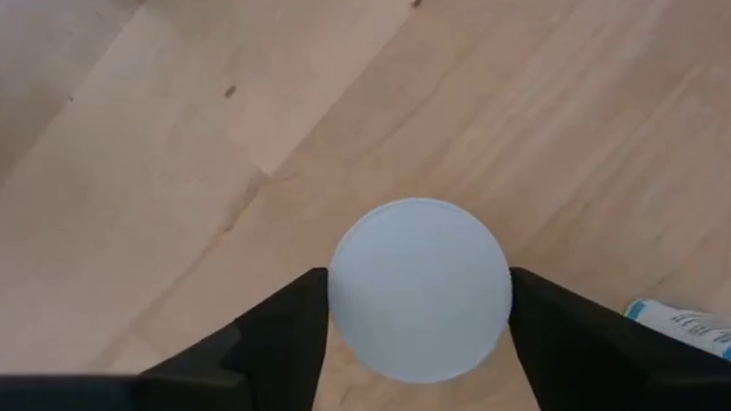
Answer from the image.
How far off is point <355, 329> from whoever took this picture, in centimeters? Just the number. 9.8
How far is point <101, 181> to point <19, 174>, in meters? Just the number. 0.040
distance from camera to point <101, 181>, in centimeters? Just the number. 18.2
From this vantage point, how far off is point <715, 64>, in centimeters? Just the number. 14.7
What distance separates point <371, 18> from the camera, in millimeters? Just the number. 164
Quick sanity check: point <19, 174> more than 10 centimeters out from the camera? Yes.
